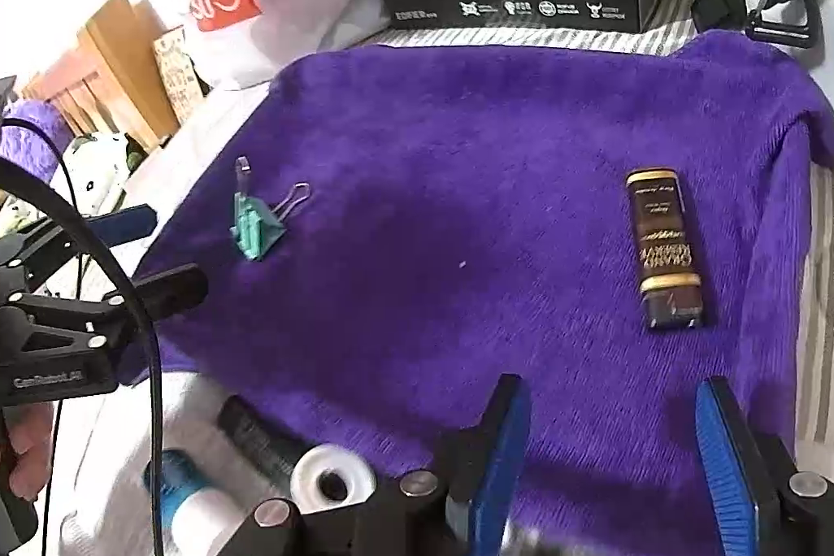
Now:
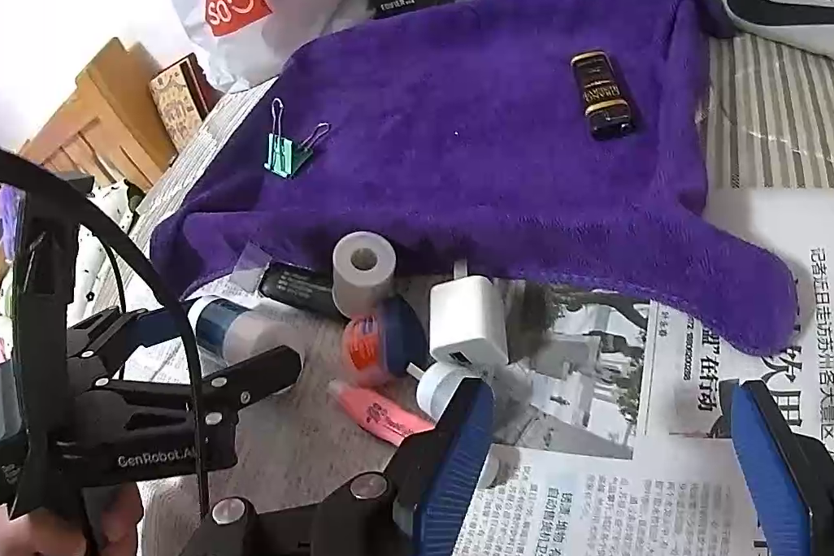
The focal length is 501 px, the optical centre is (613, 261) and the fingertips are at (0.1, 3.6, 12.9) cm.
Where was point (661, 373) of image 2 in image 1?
out of view
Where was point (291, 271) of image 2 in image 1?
[251, 418]
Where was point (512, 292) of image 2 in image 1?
[521, 543]
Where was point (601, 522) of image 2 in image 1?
out of view
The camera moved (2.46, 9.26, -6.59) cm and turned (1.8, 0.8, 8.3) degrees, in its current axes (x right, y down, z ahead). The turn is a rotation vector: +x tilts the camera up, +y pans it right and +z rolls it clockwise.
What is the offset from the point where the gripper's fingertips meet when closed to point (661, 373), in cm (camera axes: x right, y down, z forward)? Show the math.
Same point in image 1: out of view, so can't triangulate
Depth by eye ≈ 18.2 cm
Right of the camera = (x - centre x) · depth / focal length = (661 - 613) · 18.2 / 501 = 1.7 cm
Down from the camera = (y - centre y) · depth / focal length = (373 - 261) · 18.2 / 501 = 4.1 cm
Offset = (right, down, depth) - fingertips = (1.7, 4.1, 18.2) - (0.1, 3.6, 12.9) = (1.6, 0.5, 5.3) cm
Would the fingertips close on that exact spot? no
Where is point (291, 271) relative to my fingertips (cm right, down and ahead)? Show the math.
Same point in image 1: (251, 418)
Lens distortion: too large to triangulate
Depth by eye ≈ 23.0 cm
Right of the camera ≈ -17.4 cm
Down from the camera ≈ 0.5 cm
Offset = (right, down, depth) - fingertips = (-17.4, 0.5, 23.0) - (0.1, 3.6, 12.9) = (-17.5, -3.1, 10.1) cm
Would the fingertips close on that exact spot? no
